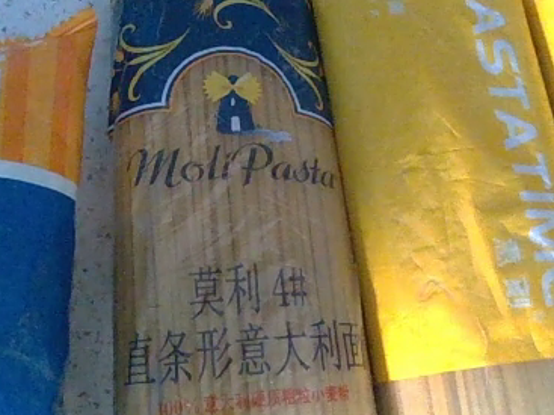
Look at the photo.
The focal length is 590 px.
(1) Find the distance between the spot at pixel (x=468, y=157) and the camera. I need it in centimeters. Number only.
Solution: 19.4
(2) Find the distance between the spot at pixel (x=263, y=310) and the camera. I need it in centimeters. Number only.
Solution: 16.3
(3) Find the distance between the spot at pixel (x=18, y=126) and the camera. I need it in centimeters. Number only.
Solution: 15.6
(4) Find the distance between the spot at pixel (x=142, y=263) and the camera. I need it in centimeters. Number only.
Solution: 16.7
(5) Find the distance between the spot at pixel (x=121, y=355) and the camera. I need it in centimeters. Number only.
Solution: 16.0
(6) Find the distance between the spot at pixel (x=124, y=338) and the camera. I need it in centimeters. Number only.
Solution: 16.2
